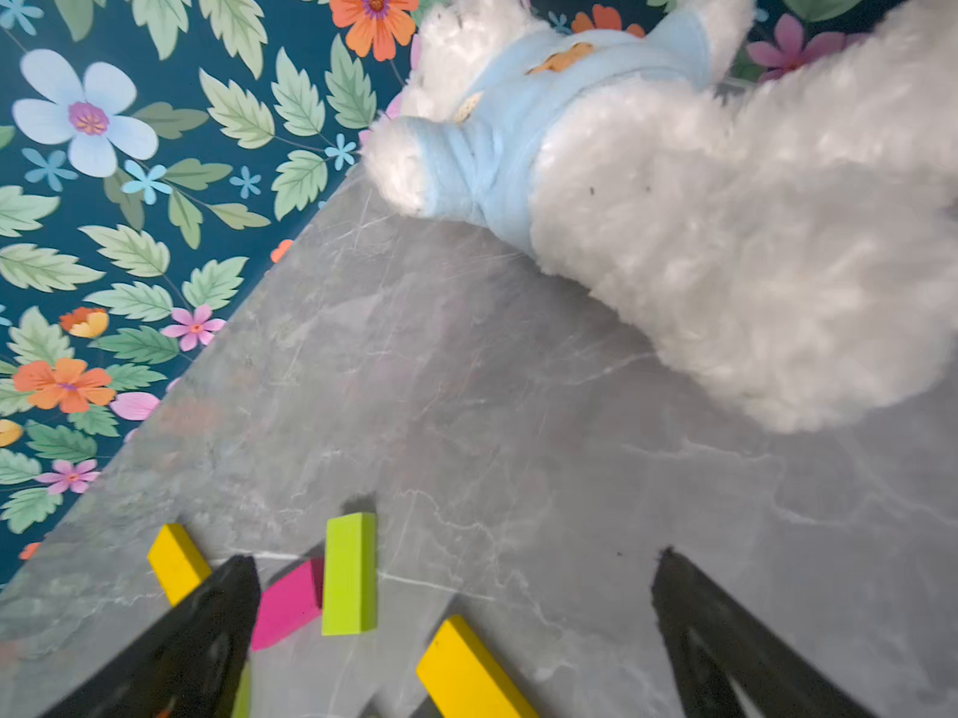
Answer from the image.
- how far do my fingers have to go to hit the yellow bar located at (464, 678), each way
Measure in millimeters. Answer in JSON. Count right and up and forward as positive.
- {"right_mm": 12, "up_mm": -130, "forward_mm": 45}
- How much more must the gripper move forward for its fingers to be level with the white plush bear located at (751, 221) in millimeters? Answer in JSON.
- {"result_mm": 50}
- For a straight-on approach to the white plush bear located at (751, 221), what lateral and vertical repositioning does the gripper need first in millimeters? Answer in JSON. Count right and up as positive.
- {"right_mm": 83, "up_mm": 67}
